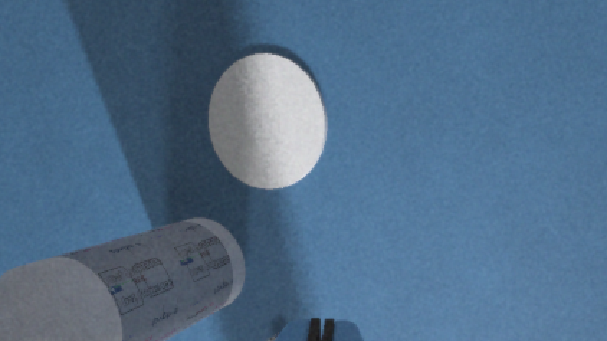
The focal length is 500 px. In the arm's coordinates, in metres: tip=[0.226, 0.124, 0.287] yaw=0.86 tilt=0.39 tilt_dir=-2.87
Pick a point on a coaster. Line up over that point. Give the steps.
Coaster: at (268, 121)
Where the gripper would land: (462, 200)
Error right in the image ≈ -0.127 m
Error up in the image ≈ 0.043 m
Image right, in the arm's axes = (cos(yaw), sin(yaw)) = (cos(0.86), sin(0.86)) = (0.652, 0.758)
Image up, in the arm's axes = (-sin(yaw), cos(yaw)) = (-0.758, 0.652)
Move = error right × image right + error up × image up = -0.127 × (0.652, 0.758) + 0.043 × (-0.758, 0.652) = (-0.115, -0.068) m
Goal = tip + move = (0.226, 0.124) + (-0.115, -0.068) = (0.111, 0.056) m
Distance to move = √((-0.115)² + (-0.068)²) = 0.134 m
Lined up before moving (within 0.02 m)? 0.134 ≥ 0.02, so no
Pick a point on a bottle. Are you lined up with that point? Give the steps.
Bottle: at (75, 318)
Where the gripper would land: (462, 200)
Error right in the image ≈ -0.156 m
Error up in the image ≈ -0.047 m
Image right, in the arm's axes = (cos(yaw), sin(yaw)) = (cos(0.86), sin(0.86)) = (0.652, 0.758)
Image up, in the arm's axes = (-sin(yaw), cos(yaw)) = (-0.758, 0.652)
Move = error right × image right + error up × image up = -0.156 × (0.652, 0.758) + (-0.047) × (-0.758, 0.652) = (-0.066, -0.149) m
Goal = tip + move = (0.226, 0.124) + (-0.066, -0.149) = (0.160, -0.025) m
Distance to move = √((-0.066)² + (-0.149)²) = 0.163 m
Lined up (within 0.02 m)? 0.163 ≥ 0.02, so no
